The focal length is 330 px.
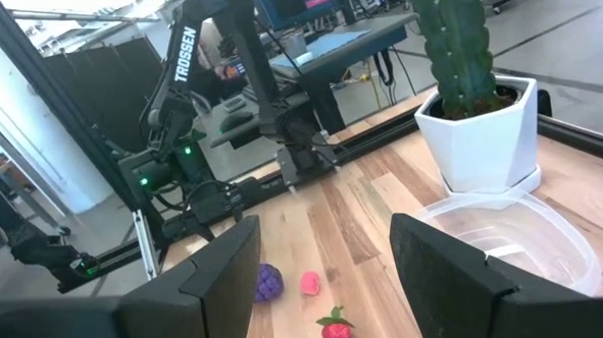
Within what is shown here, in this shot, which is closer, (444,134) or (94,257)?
(444,134)

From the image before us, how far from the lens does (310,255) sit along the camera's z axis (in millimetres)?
523

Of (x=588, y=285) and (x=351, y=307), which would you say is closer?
(x=588, y=285)

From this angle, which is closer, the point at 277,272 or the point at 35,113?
the point at 277,272

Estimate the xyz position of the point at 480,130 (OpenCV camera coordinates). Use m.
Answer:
(0.210, -0.045, 0.393)

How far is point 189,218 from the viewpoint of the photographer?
566mm

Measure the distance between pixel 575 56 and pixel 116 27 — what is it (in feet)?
15.725

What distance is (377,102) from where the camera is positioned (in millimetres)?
3262

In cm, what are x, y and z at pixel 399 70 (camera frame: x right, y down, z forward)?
(105.4, -106.2, 360.1)

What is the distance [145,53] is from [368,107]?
3165 millimetres

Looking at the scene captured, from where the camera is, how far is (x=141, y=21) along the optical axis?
4.228 meters

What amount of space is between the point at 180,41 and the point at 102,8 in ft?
14.832

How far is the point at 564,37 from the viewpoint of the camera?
9.598ft

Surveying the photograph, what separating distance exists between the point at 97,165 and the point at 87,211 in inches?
158.46

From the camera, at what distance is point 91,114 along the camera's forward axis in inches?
24.53

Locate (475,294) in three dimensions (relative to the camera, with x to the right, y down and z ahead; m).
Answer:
(0.034, 0.024, 0.064)

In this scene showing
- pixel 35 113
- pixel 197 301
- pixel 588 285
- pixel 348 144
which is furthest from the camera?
pixel 35 113

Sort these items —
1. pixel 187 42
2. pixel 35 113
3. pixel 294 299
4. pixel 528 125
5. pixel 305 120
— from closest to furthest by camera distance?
pixel 528 125 → pixel 294 299 → pixel 187 42 → pixel 305 120 → pixel 35 113

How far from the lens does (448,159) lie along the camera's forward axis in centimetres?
44.9

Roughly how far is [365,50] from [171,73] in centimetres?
73.2

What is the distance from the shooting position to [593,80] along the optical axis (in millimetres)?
2214

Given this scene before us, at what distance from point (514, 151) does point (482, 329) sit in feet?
1.344

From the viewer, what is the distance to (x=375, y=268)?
44.6cm
